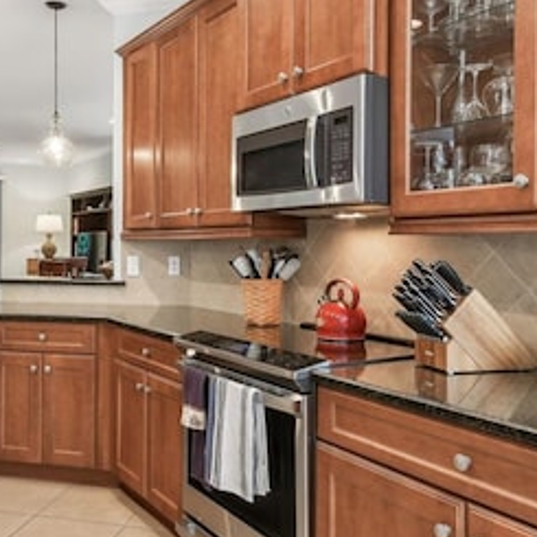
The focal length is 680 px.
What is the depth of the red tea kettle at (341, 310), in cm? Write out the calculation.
Edge pixels: (341, 278), (341, 342)
Real size ≈ 24.3 cm
Apparent size = 342 - 278 = 64 px
Distance from the camera = focal length · real size / apparent size = 680 · 24.3 / 64 = 258.2 cm
